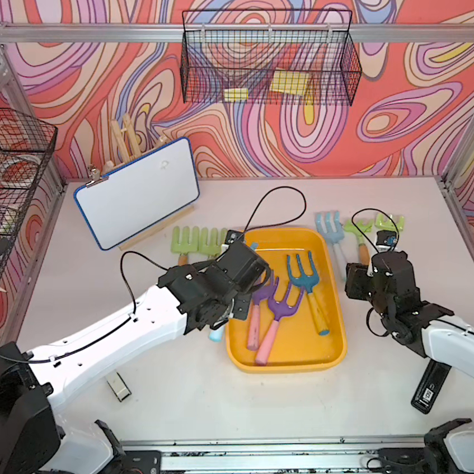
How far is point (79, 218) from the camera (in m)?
0.921
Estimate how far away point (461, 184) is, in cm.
122.5
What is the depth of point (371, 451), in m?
0.785
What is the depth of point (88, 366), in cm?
44.3
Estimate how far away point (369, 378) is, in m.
0.860
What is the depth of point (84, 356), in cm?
45.3
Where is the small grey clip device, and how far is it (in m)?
(125, 393), 0.822 m
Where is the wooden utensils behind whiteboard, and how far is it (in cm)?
(122, 143), 90.7 cm
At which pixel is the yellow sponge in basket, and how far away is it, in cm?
(295, 83), 91.4 cm
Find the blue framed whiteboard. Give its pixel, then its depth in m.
(149, 181), 0.928 m
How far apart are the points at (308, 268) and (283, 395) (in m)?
0.316
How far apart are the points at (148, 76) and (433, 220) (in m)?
0.854
